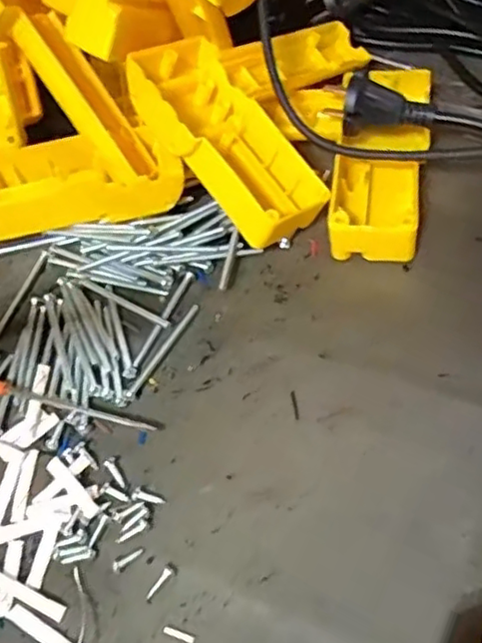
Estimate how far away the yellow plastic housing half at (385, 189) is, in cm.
34.1
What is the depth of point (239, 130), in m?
0.311
